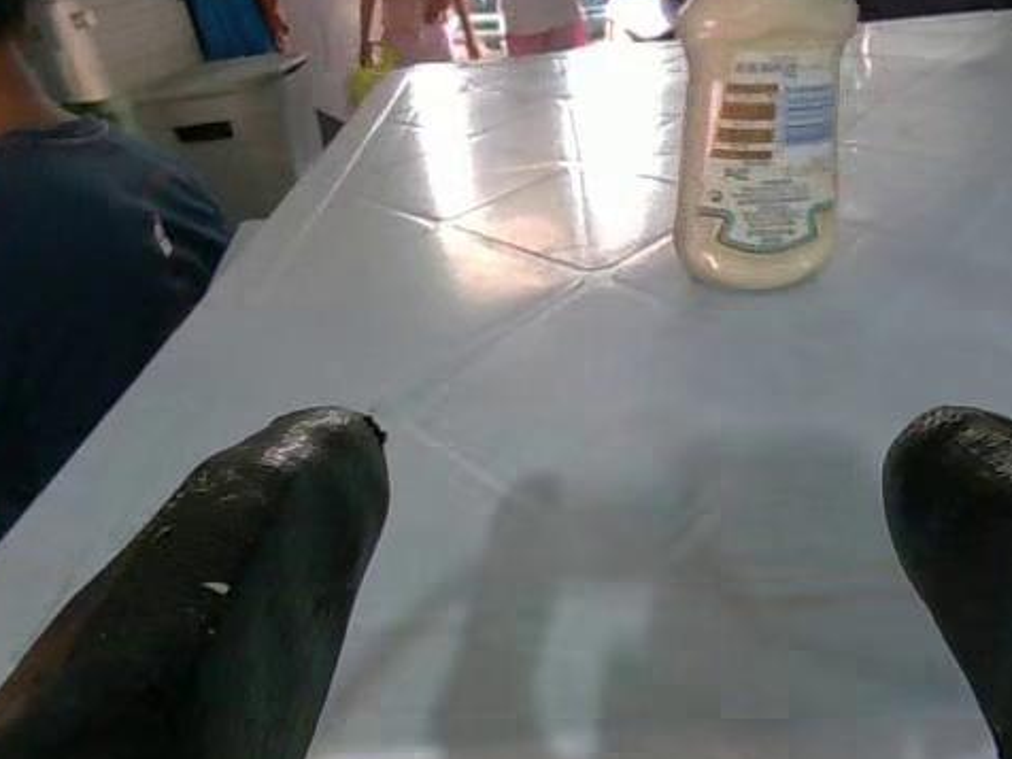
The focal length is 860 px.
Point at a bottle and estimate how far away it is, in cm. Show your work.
Pixel: (764, 105)
Edges: (686, 94), (841, 97)
Size in the image = √((841 − 686)² + (97 − 94)²) = 155 px
Physical size ≈ 5.2 cm
Depth = focal length × physical size / size in the image = 860 × 5.2 / 155 = 28.9 cm
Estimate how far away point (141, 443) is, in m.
0.30
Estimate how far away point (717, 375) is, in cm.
29.4
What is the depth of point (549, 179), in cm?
50.3
